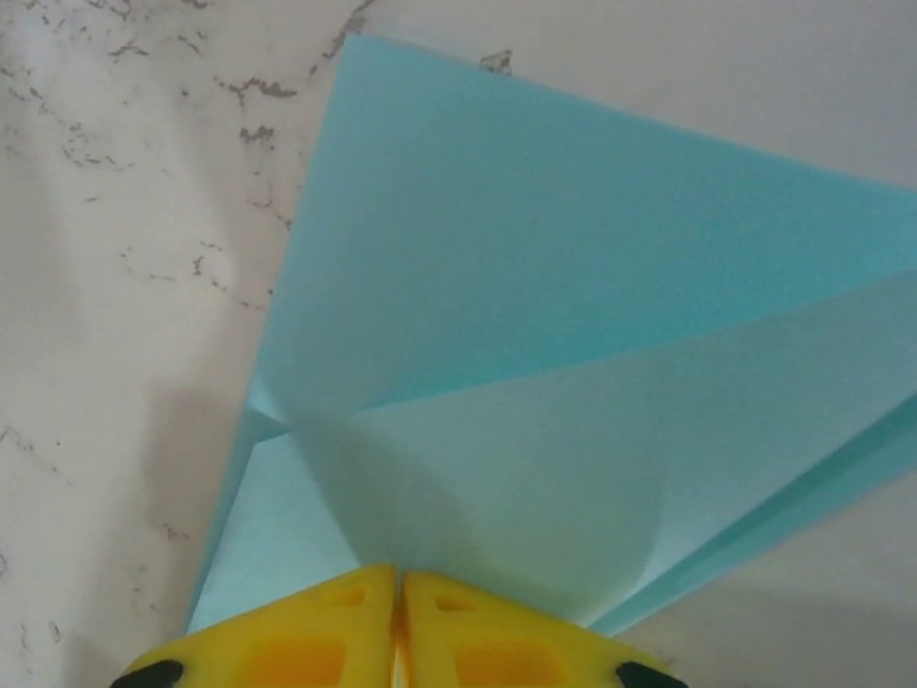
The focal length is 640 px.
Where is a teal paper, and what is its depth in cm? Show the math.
Pixel: (573, 331)
Edges: (265, 327), (869, 489)
Size in pixels = sqrt((869 - 265)**2 + (489 - 327)**2) = 625 px
Real size ~ 8.0 cm
Distance = focal length * real size / size in pixels = 640 * 8.0 / 625 = 8.2 cm
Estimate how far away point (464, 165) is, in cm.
8.0
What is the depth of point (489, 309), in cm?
8.1
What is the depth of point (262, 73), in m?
0.10
